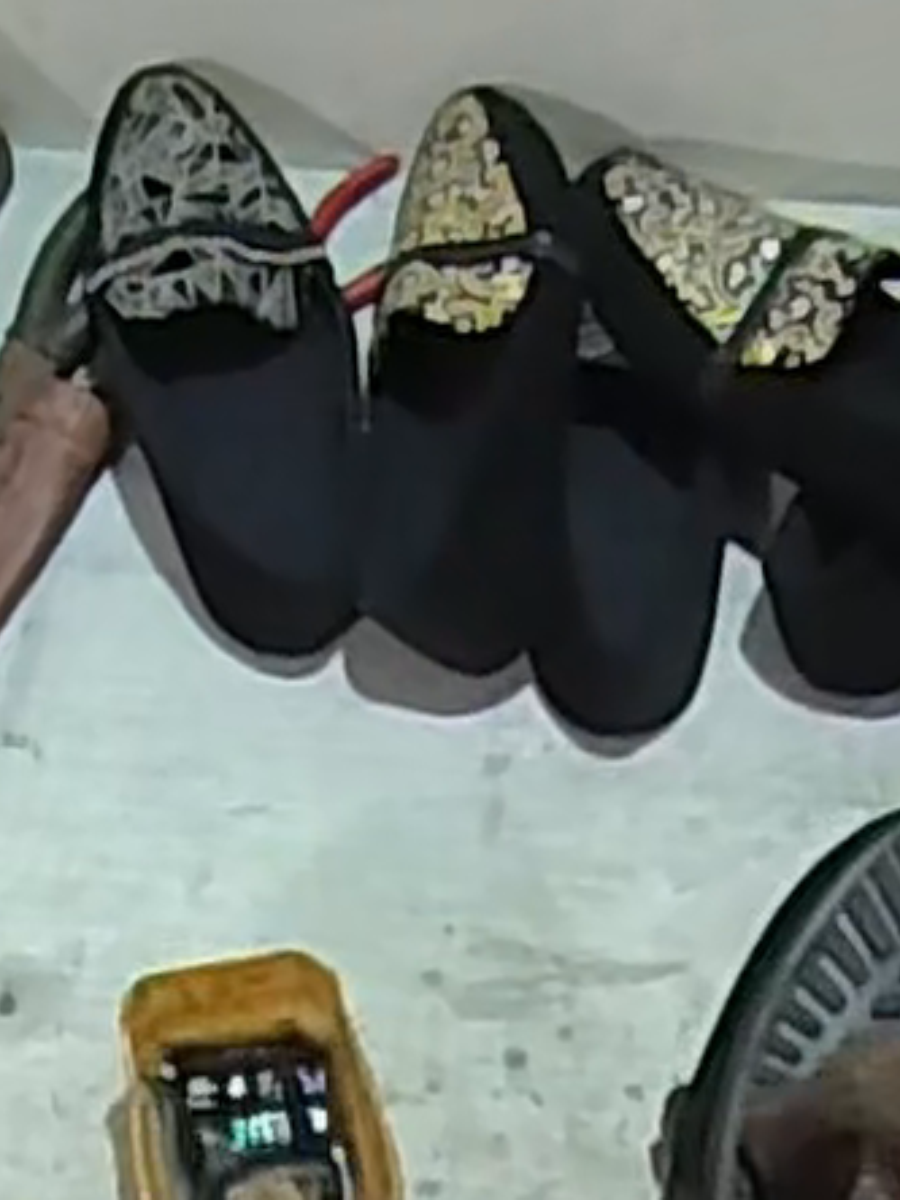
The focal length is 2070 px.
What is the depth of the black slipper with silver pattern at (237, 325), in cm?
77.1
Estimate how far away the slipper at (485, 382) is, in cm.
76.0
